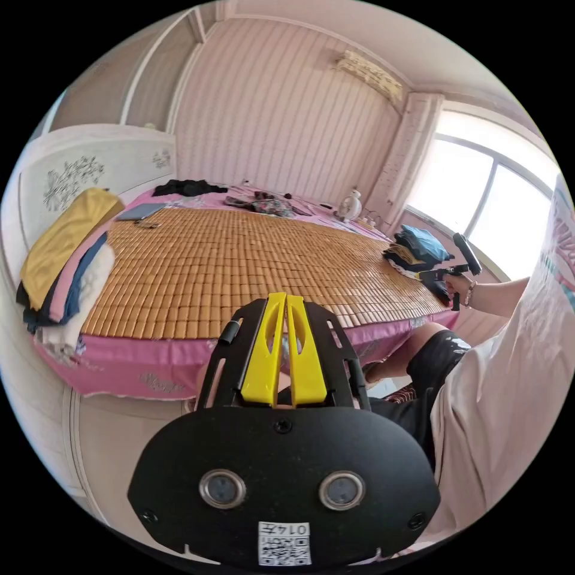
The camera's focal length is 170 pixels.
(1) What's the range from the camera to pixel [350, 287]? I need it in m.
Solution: 0.621 meters
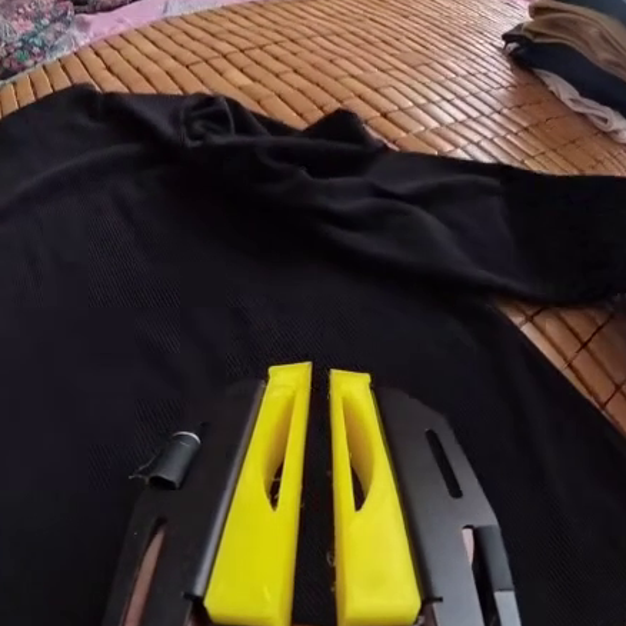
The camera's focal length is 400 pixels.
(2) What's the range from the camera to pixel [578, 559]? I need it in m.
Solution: 0.175 meters
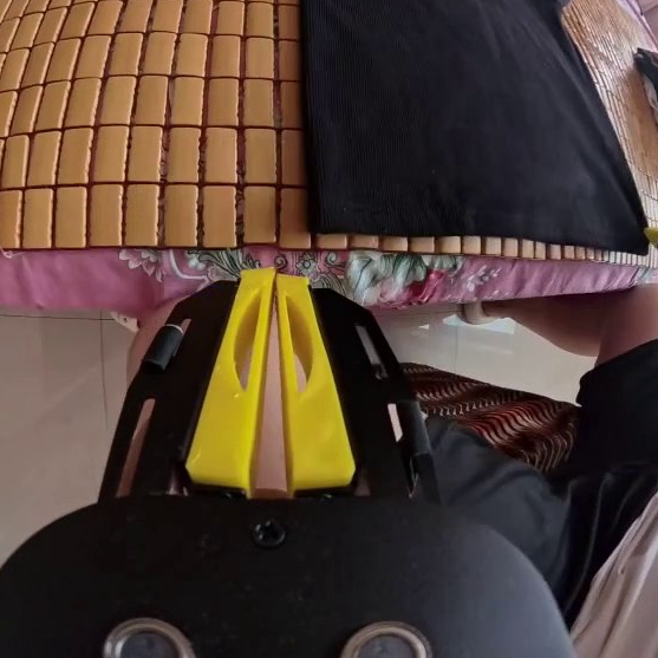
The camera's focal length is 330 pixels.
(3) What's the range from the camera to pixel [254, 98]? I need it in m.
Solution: 0.193 meters
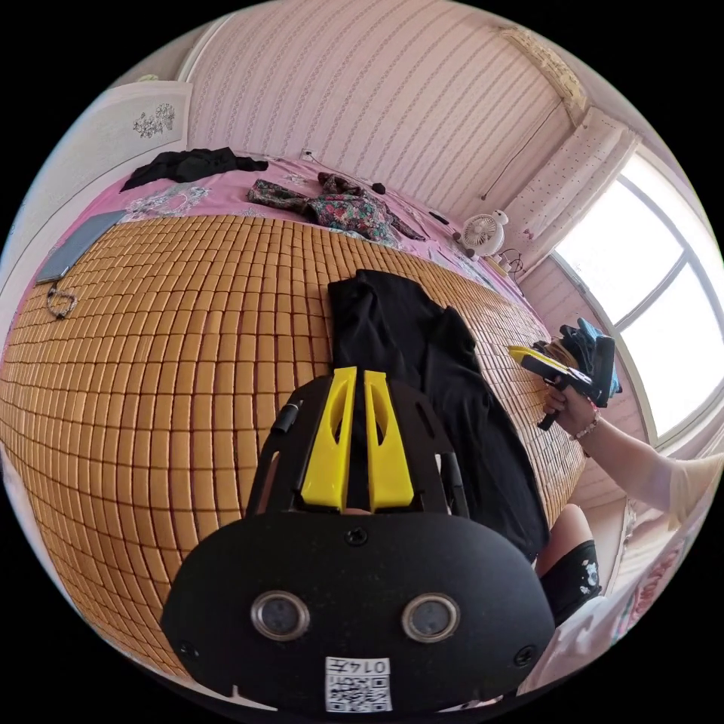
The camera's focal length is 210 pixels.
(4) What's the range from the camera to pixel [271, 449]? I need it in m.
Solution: 0.073 meters
